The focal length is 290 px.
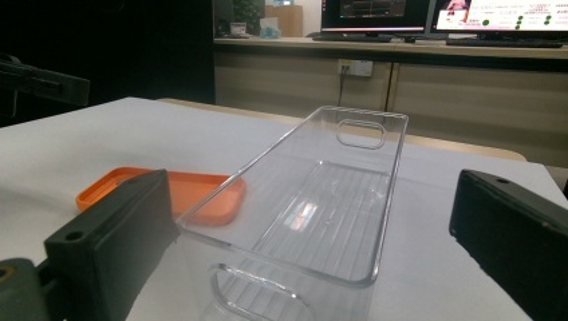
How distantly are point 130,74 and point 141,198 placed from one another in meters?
1.615

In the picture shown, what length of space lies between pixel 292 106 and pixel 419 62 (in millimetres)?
814

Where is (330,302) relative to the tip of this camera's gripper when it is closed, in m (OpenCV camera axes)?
(0.011, 0.053, 0.008)

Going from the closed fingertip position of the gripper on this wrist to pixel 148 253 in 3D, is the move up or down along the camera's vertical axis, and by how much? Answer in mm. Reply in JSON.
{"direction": "down", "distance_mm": 18}

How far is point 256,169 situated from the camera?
0.699 ft

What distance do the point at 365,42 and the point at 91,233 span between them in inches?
67.17

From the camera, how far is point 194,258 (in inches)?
5.76

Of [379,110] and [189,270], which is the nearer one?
[189,270]

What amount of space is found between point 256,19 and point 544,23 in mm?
1696

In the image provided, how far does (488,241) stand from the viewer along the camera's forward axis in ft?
0.233

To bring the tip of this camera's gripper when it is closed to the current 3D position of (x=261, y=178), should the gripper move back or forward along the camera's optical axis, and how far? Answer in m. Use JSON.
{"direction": "forward", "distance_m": 0.112}

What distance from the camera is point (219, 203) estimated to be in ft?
0.570

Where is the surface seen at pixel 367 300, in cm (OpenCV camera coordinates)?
(3.4, 5.6, 11.6)

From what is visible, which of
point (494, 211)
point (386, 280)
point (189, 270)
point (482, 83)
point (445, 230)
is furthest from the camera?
point (482, 83)

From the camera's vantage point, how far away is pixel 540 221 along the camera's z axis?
57 mm

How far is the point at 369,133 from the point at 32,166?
49.9cm

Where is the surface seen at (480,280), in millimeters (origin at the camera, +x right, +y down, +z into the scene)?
(139, 85, 205)

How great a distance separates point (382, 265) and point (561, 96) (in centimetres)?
149.3

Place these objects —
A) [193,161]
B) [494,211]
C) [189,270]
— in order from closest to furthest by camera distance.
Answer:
[494,211]
[189,270]
[193,161]

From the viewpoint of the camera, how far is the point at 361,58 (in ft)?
3.682

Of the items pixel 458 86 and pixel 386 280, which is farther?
pixel 458 86

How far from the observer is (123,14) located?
135.5cm

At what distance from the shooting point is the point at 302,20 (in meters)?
2.182

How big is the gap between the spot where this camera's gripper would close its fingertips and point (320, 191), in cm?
20.2

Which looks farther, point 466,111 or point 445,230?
point 466,111

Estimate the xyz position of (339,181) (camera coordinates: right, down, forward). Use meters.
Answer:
(0.064, 0.024, 0.332)

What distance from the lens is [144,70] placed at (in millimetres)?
1502
